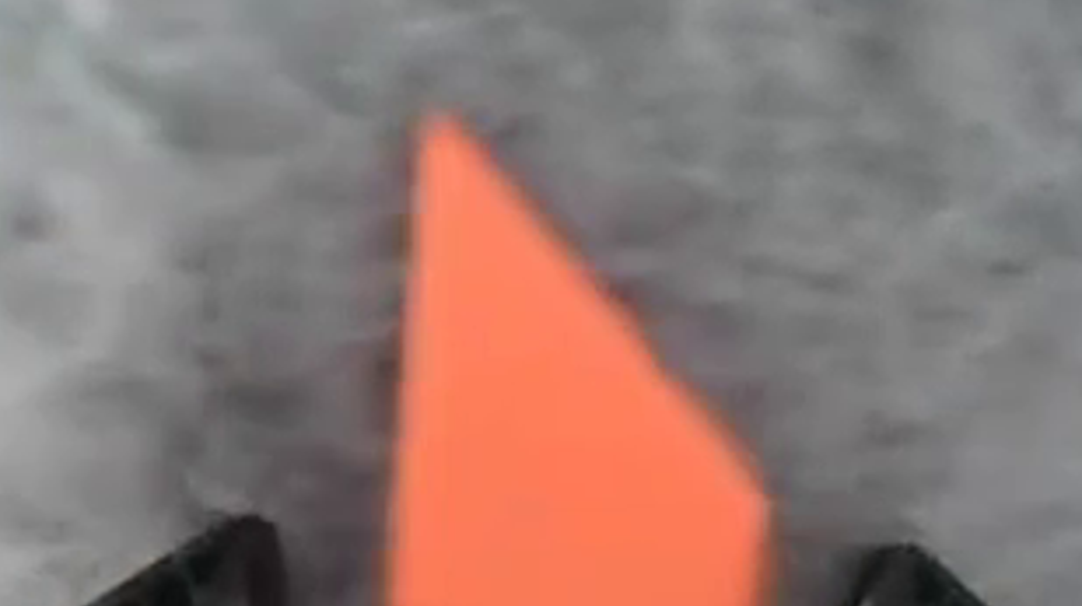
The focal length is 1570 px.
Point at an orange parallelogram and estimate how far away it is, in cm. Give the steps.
Pixel: (562, 569)
Opposite edges: (388, 571), (765, 598)
Apparent size = sqrt((765 - 388)^2 + (598 - 571)^2) = 378 px
True size: about 2.9 cm
Distance = focal length * true size / apparent size = 1570 * 2.9 / 378 = 12.0 cm
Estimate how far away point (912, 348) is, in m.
0.117
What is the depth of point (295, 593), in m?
0.122
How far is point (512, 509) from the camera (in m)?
0.119
